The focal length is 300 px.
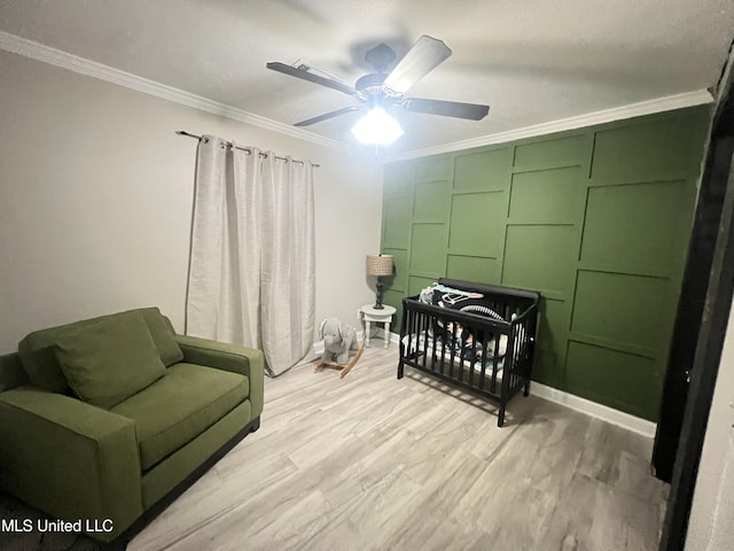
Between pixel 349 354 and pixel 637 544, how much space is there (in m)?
2.29

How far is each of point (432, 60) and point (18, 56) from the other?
2264 mm

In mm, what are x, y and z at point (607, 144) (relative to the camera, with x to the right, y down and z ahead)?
(1792, -979, 2252)

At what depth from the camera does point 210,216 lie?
2445 millimetres

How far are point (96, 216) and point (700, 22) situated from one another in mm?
3351

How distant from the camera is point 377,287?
381 centimetres

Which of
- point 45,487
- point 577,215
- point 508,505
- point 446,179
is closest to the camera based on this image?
point 45,487

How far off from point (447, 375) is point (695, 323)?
1607 mm

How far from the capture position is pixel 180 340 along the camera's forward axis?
2.12m

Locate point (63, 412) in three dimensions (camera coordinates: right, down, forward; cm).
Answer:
(-128, 58, 127)

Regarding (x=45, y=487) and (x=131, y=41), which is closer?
(x=45, y=487)

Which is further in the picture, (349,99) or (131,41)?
(349,99)

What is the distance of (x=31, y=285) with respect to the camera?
5.87 ft

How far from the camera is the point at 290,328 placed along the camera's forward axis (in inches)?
117

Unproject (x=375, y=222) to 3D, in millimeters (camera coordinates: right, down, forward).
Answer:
(110, -680, 3852)

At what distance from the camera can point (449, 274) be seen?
325cm

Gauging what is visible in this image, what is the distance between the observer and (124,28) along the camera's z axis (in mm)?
1536

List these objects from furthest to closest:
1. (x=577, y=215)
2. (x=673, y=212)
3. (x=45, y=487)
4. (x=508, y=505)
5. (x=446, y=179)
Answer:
1. (x=446, y=179)
2. (x=577, y=215)
3. (x=673, y=212)
4. (x=508, y=505)
5. (x=45, y=487)

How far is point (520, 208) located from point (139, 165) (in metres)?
3.04

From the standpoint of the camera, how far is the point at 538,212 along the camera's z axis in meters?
2.60

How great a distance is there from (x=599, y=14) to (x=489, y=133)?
153 cm

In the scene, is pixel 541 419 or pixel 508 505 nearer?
pixel 508 505

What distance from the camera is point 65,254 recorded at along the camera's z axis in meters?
1.89
